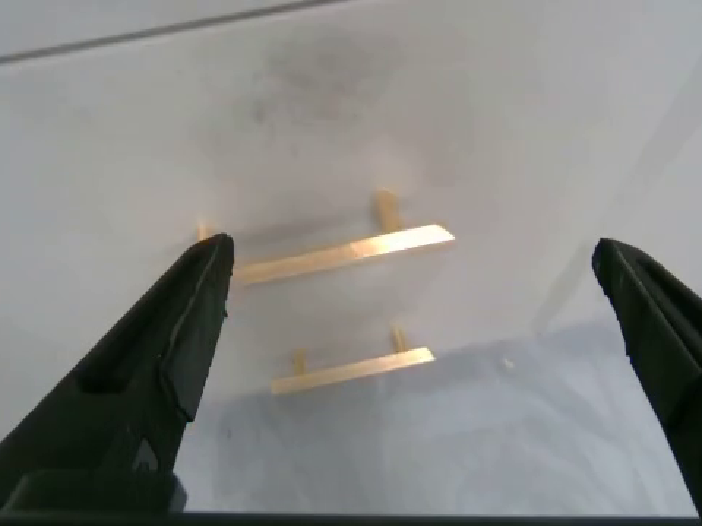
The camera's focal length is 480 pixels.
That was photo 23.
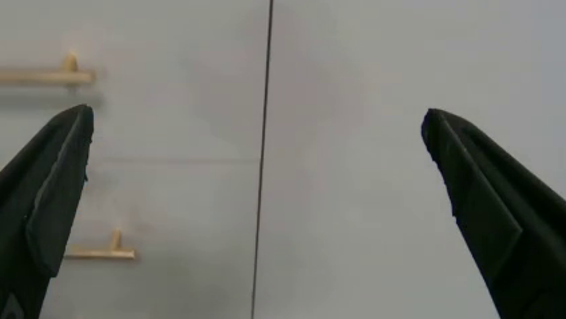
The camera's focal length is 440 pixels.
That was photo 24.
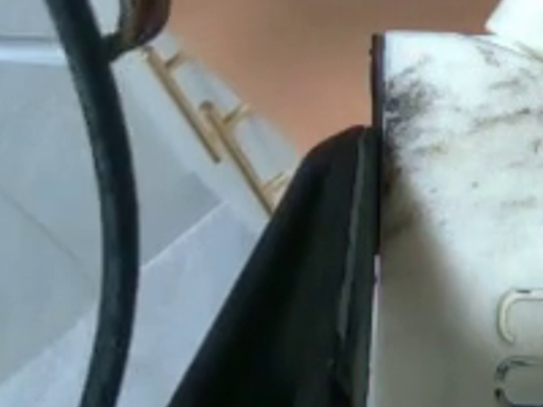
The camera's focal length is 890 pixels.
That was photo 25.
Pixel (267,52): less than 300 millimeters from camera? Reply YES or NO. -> NO.
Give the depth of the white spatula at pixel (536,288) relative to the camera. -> About 122 millimeters.
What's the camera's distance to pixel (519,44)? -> About 127 millimeters.
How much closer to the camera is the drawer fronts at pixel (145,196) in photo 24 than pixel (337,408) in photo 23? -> 214 millimeters.
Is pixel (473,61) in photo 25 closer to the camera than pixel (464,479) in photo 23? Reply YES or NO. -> YES.
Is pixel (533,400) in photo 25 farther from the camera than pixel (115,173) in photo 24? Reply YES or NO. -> NO.
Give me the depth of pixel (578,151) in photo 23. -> About 333 millimeters.
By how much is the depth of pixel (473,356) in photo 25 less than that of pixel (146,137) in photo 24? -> 283 millimeters.
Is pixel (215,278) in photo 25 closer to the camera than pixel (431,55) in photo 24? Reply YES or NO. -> NO.
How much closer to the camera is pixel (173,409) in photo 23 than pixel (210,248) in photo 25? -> 1398 millimeters.
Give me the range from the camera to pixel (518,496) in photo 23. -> About 613 millimeters.
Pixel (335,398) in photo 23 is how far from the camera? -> About 689 millimeters.
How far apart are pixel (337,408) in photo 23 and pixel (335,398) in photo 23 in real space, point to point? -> About 15 millimeters.
